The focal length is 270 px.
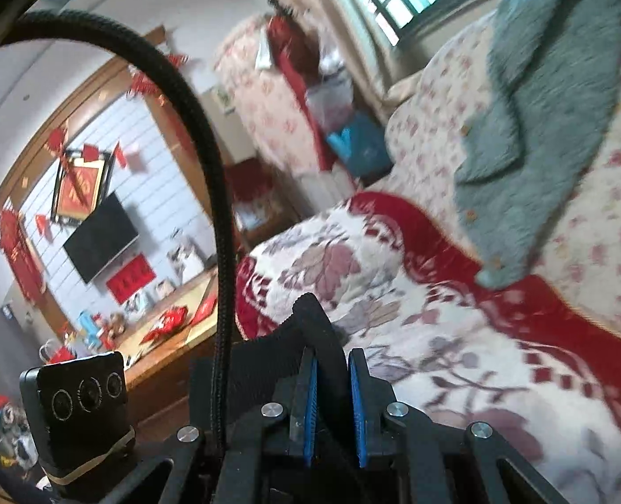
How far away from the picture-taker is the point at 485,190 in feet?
1.432

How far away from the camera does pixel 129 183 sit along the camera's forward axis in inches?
67.02

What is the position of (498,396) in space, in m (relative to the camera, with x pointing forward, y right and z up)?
(0.208, 0.198, -0.146)

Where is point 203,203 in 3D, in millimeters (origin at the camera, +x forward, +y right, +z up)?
(1847, -766, 361)

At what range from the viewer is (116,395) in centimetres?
13.7

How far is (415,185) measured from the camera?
718mm

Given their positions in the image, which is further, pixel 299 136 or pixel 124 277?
pixel 124 277

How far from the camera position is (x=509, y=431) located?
0.540 ft

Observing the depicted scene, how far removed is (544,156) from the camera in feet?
0.969

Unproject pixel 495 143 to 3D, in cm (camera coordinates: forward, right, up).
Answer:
(38.2, 32.2, 20.7)

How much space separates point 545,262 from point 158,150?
7.167 feet

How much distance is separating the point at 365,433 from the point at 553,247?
43.1cm

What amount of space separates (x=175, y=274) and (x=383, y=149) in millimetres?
1704

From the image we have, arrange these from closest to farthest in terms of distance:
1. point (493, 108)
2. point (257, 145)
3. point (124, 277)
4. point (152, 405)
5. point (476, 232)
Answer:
point (493, 108), point (476, 232), point (152, 405), point (257, 145), point (124, 277)

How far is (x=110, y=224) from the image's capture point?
1701 mm

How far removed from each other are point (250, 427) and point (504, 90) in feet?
1.769

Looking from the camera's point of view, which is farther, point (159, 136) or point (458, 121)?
point (159, 136)

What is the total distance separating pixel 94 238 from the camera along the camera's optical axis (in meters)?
1.677

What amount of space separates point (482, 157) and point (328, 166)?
740 millimetres

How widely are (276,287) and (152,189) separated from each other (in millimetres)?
1691

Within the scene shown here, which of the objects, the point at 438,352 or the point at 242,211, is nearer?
the point at 438,352

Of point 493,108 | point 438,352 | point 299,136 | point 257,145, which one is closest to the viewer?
point 438,352

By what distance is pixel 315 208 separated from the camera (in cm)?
169.4
